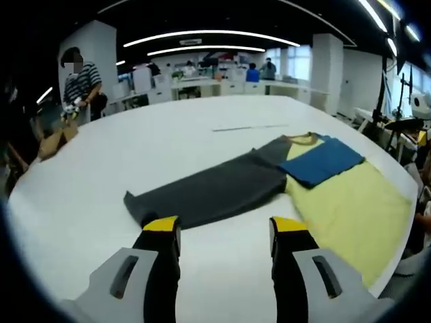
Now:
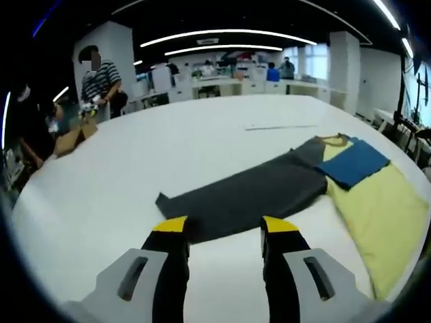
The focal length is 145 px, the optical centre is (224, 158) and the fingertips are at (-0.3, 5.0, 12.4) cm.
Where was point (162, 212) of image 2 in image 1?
[129, 209]
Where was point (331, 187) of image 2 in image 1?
[290, 186]
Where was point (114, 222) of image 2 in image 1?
[90, 220]
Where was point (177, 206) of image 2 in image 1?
[142, 203]
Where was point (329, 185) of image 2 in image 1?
[288, 184]
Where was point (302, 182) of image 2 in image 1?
[263, 182]
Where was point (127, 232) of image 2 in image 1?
[102, 232]
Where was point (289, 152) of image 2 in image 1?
[251, 152]
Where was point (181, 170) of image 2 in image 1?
[149, 169]
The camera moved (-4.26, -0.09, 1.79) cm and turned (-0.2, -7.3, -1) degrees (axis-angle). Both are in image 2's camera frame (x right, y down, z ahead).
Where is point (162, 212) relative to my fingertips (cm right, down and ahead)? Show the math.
Same point in image 1: (129, 209)
Lens distortion: too large to triangulate
Estimated depth ≈ 20.3 cm
Right of the camera ≈ -9.7 cm
Down from the camera ≈ 8.5 cm
From the fingertips = (right, down, depth) - fingertips = (-9.7, 8.5, 20.3) - (-0.3, 5.0, 12.4) = (-9.4, 3.5, 7.9) cm
Would the fingertips close on that exact spot? no
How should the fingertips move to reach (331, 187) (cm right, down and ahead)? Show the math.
Same point in image 1: (290, 186)
Lens distortion: too large to triangulate
Estimated depth ≈ 20.9 cm
Right of the camera ≈ 19.6 cm
Down from the camera ≈ 5.4 cm
From the fingertips = (right, down, depth) - fingertips = (19.6, 5.4, 20.9) - (-0.3, 5.0, 12.4) = (19.9, 0.4, 8.5) cm
Would the fingertips close on that exact spot? no
